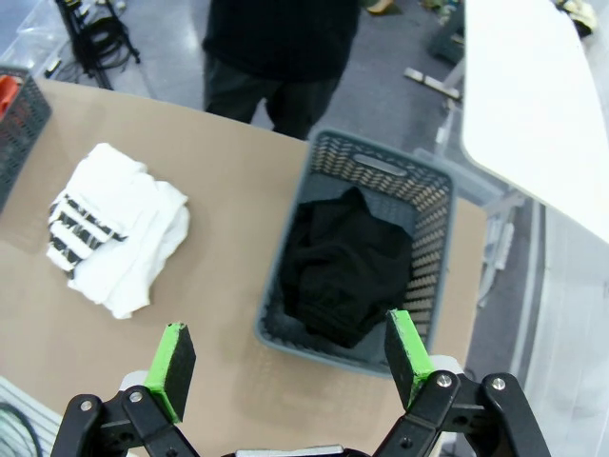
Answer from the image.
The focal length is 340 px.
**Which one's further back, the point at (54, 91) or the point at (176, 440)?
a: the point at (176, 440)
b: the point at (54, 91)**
b

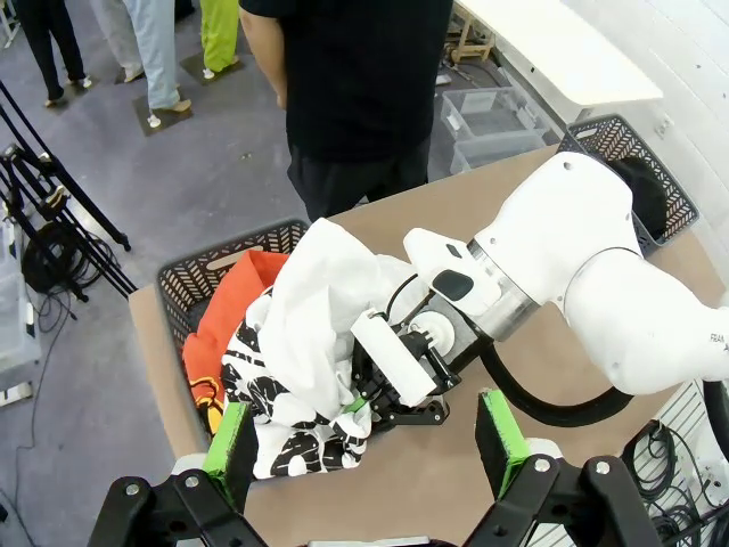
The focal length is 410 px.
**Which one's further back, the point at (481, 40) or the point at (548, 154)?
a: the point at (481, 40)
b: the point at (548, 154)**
a

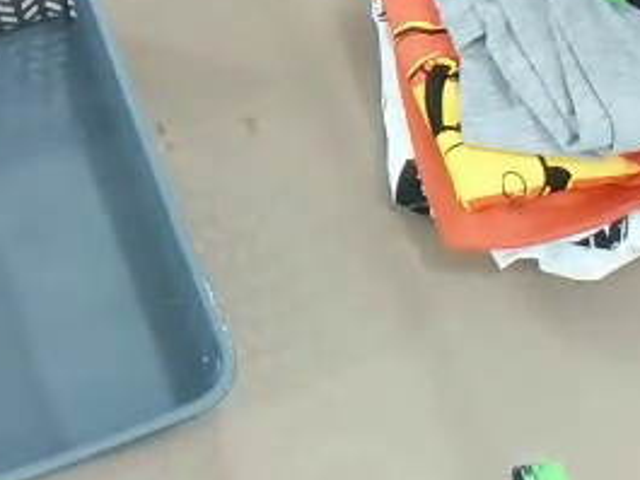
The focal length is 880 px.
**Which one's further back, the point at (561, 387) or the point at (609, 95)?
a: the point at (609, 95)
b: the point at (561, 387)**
b

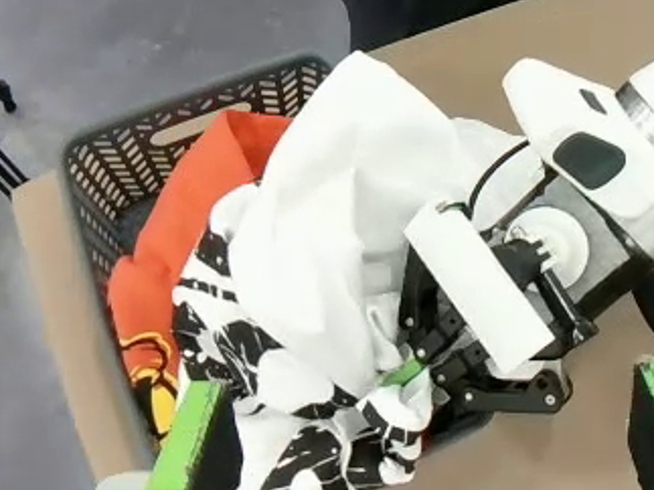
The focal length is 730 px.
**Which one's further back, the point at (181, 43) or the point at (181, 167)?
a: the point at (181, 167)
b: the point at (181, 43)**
b

